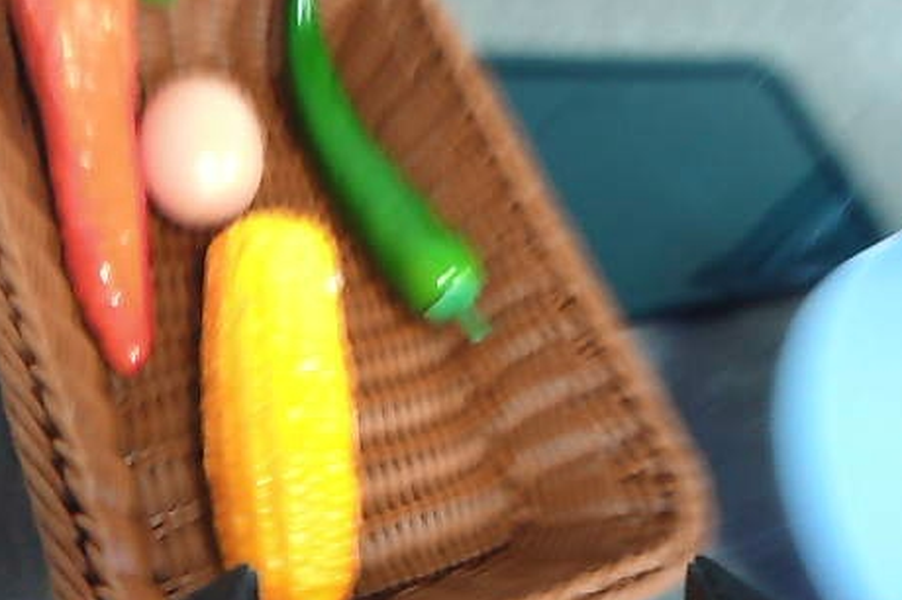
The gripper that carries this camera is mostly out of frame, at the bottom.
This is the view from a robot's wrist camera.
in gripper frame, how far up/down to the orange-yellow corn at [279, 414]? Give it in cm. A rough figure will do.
Move the gripper 3 centimetres down.
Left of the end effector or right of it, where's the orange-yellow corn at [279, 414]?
Left for the orange-yellow corn at [279, 414].
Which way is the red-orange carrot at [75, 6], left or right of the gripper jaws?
The red-orange carrot at [75, 6]? left.
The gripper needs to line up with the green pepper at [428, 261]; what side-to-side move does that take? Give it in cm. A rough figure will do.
Roughly 2 centimetres left.
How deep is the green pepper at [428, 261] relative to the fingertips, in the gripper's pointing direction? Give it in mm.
It's 212 millimetres.
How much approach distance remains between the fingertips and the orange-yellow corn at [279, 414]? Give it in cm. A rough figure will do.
Looks like 13 centimetres.
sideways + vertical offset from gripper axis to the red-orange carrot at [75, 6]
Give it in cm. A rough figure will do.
You'd move 13 centimetres left and 8 centimetres up.
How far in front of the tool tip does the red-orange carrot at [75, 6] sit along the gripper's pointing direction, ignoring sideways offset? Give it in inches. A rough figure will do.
Something like 8 inches.
